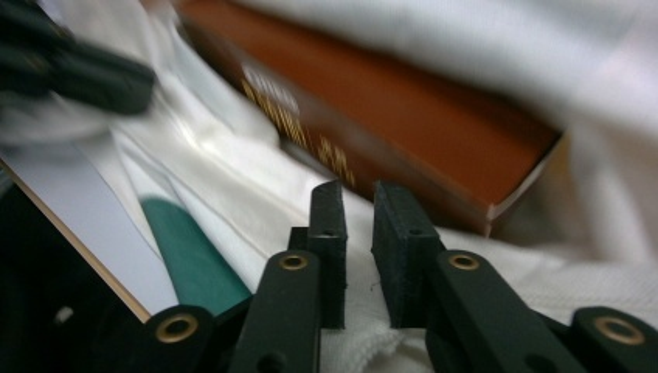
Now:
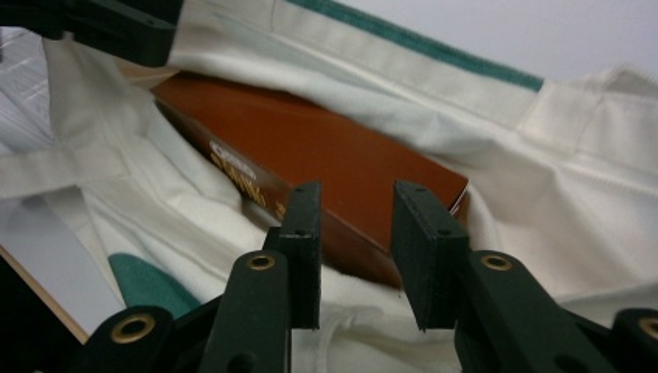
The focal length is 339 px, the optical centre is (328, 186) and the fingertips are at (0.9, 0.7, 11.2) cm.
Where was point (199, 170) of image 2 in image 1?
[230, 105]
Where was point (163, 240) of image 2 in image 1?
[196, 193]
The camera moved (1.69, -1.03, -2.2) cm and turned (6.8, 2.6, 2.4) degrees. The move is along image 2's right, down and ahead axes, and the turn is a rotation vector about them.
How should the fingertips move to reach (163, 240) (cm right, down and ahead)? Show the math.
Same point in image 1: (196, 193)
Lens distortion: small
With the camera's turn undone = (196, 193) rotated by (-6.8, -2.6, -2.4) degrees = (178, 240)
Shift in x = 178 - 163 = 15 px
Pixels from centre = 178 - 328 = -150 px
Depth = (focal length * move right - pixels from centre * move ahead) / shift = (339 * 1.69 - (-150) * (-2.2)) / 15 = (572.91 - 330) / 15 = 242.91 / 15 = 16.2 cm
Right of the camera = (x - centre x) * depth / focal length = (163 - 328) * 16.2 / 339 = -7.9 cm
Down from the camera = (y - centre y) * depth / focal length = (240 - 186) * 16.2 / 339 = 2.6 cm
From the fingertips = (right, down, depth) - fingertips = (-7.9, 2.6, 16.2) - (0.9, 0.7, 11.2) = (-8.8, 1.9, 5.0) cm
If I closed now, would that point be between the fingertips? no
